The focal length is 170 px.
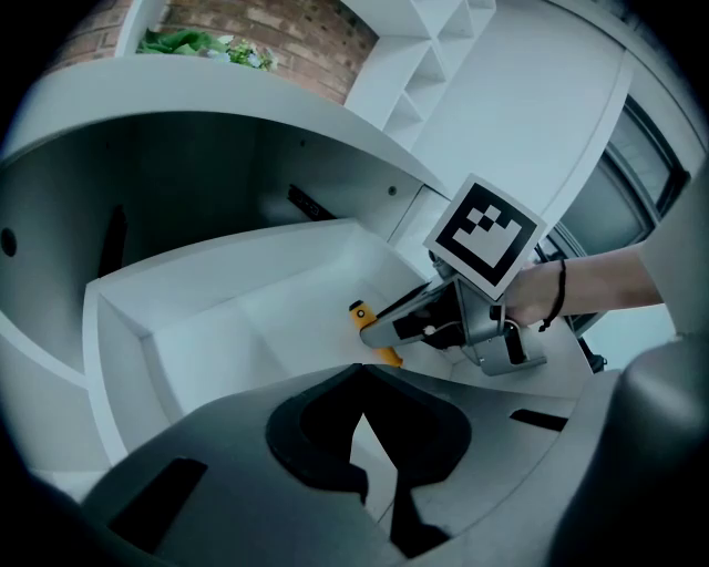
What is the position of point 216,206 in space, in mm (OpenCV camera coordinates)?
(-476, -255, 434)

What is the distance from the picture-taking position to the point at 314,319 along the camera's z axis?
20.8cm

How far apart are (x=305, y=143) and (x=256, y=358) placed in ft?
1.37

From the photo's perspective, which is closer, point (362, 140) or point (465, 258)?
point (362, 140)

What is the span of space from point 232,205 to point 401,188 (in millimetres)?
577

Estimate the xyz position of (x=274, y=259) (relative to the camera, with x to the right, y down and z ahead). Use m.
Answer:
(-0.101, -0.027, 0.186)

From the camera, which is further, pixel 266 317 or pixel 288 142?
pixel 288 142

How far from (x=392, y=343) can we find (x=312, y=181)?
35.9 cm

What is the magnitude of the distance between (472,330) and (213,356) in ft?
0.75

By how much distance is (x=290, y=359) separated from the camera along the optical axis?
0.534 feet

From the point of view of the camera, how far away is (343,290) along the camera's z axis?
266 millimetres

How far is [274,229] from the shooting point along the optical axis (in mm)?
166

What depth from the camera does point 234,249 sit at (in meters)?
0.13

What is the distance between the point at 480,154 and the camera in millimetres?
594

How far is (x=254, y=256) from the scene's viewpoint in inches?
6.26

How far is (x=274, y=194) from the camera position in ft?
1.40

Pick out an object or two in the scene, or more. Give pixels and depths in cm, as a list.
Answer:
- screwdriver (361,316): 19.5 cm

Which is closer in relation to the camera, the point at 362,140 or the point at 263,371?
the point at 362,140
